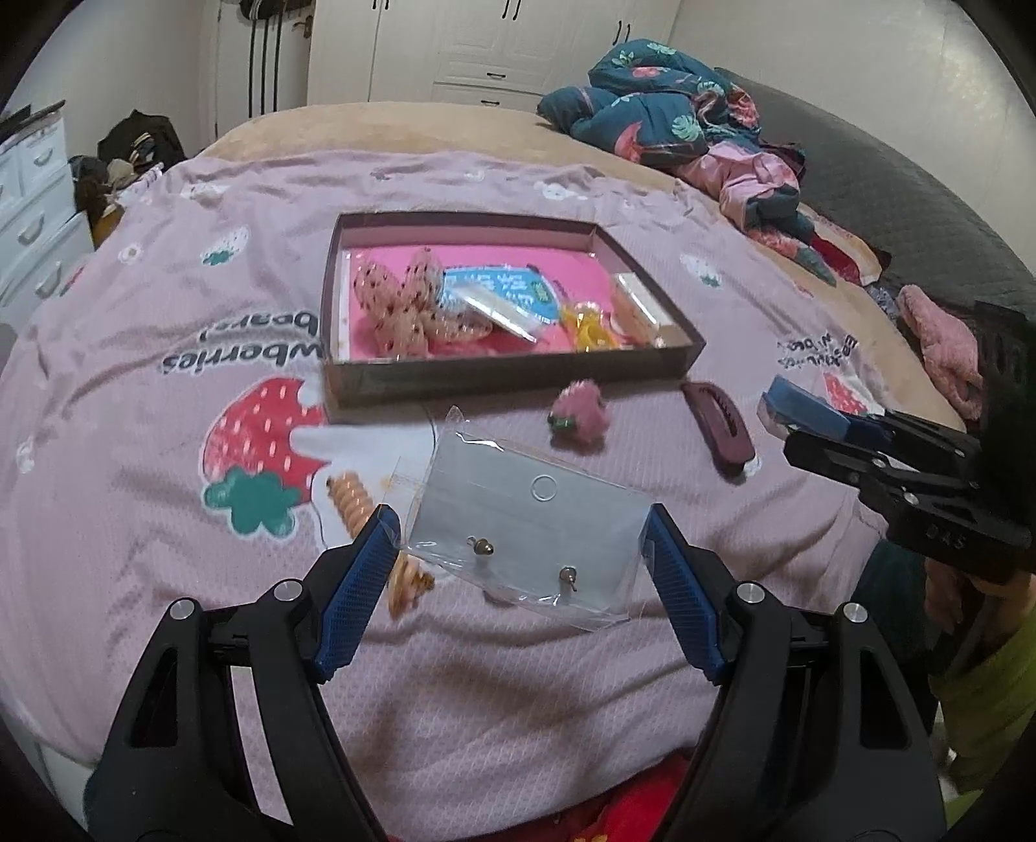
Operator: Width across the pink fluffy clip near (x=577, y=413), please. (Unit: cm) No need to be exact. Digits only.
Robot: 4
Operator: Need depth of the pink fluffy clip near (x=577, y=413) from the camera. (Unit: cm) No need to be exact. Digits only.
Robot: 24
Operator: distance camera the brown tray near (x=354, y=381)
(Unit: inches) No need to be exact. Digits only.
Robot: 9
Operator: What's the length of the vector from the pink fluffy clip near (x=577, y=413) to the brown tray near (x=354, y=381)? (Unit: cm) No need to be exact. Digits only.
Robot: 14
